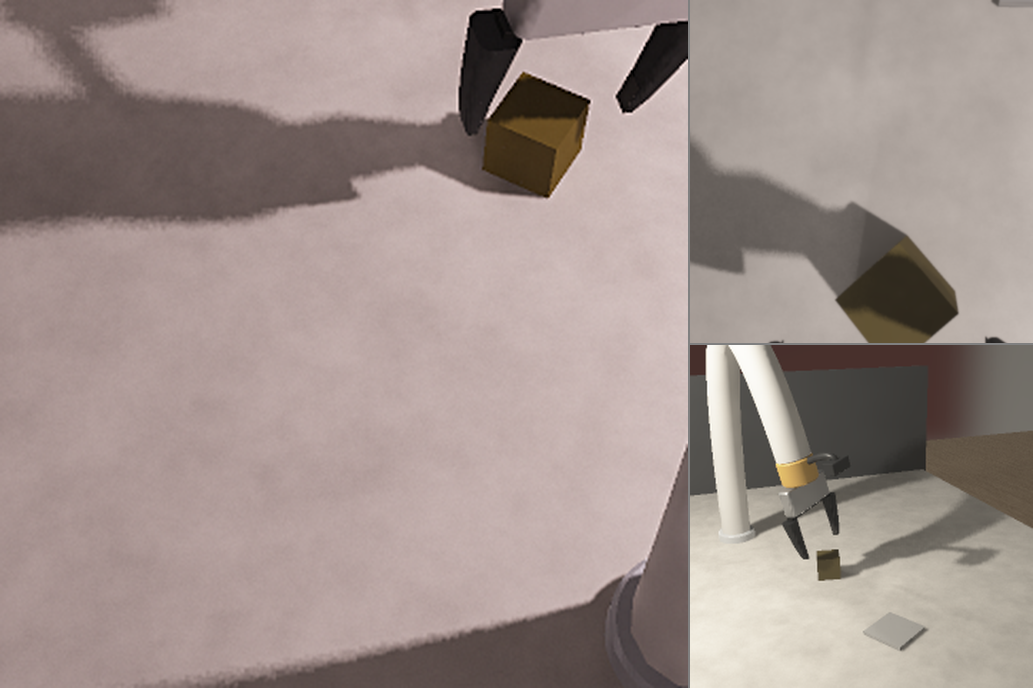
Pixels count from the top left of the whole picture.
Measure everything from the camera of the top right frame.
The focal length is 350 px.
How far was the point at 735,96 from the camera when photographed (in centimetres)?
27.1

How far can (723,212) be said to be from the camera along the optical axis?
265mm

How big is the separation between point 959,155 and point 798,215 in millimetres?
120

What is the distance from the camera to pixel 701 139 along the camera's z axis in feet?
0.90

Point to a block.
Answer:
[899,303]

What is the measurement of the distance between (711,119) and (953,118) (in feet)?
0.59

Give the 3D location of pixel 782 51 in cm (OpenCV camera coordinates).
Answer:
(-5.9, -9.0, 26.6)

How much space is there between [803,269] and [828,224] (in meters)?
0.04

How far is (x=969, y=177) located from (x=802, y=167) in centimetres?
11.7

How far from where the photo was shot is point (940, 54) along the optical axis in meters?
0.24

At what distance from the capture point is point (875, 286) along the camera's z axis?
0.617ft

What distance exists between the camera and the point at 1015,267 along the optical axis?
0.22 m

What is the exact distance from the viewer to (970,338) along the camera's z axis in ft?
0.72

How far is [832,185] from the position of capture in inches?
9.76

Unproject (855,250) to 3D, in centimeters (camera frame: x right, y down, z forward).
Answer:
(-0.4, 5.4, 24.0)
